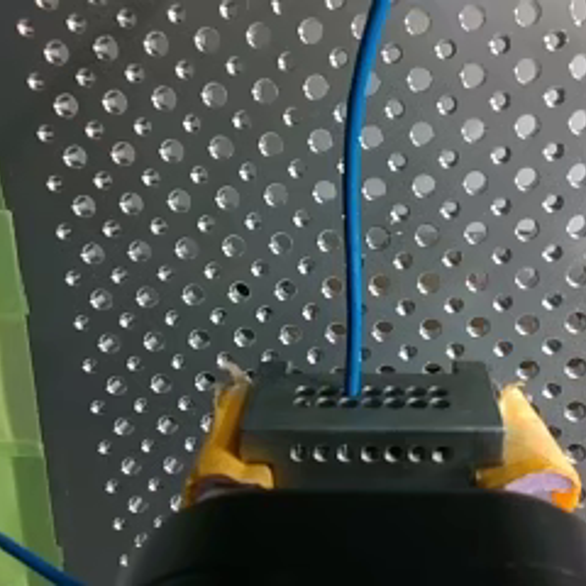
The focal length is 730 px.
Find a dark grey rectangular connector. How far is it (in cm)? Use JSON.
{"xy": [408, 435], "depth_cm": 11.3}
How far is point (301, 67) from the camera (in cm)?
28.2
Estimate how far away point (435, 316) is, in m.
0.31
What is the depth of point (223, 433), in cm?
12.1
